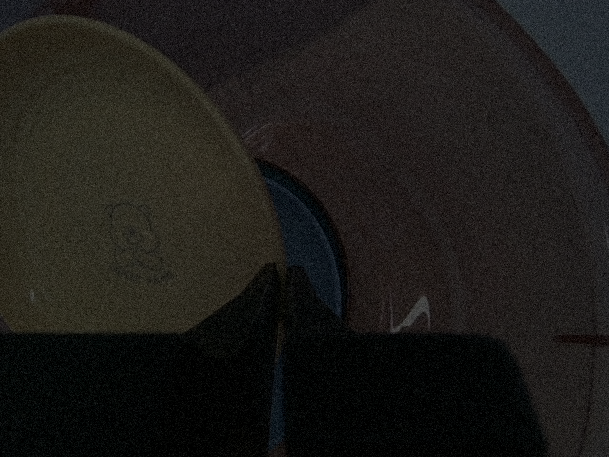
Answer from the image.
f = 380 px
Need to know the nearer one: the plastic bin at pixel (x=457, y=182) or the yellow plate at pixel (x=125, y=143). The yellow plate.
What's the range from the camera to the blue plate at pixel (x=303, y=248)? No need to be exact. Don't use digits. Ten inches.
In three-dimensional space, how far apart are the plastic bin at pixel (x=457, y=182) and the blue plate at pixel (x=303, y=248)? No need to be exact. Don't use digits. Five inches.
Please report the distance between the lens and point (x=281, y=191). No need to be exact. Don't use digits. Ten inches.
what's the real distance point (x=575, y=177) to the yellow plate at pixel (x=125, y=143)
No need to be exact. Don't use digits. Eleven inches.
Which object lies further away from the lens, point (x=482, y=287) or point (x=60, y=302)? Point (x=482, y=287).
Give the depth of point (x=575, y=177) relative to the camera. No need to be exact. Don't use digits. Ten inches.
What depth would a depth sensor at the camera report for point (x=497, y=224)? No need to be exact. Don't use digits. Ten inches.
